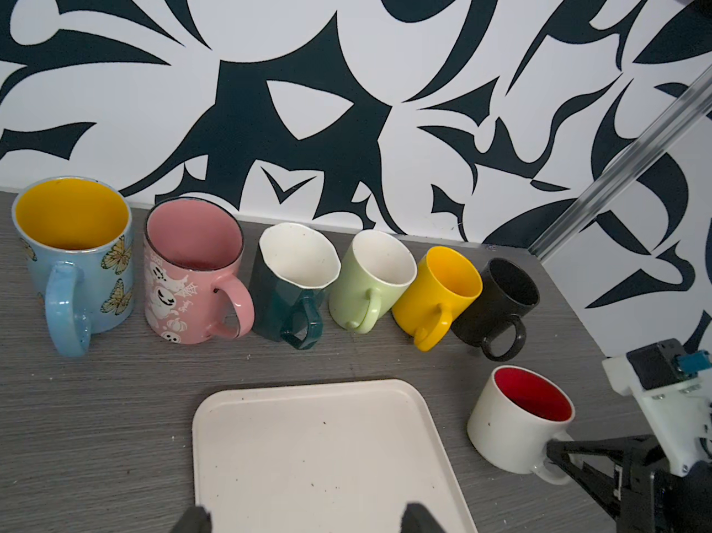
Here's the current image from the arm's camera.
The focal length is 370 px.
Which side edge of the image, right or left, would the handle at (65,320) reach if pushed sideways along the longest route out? right
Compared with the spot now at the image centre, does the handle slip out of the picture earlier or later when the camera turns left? later
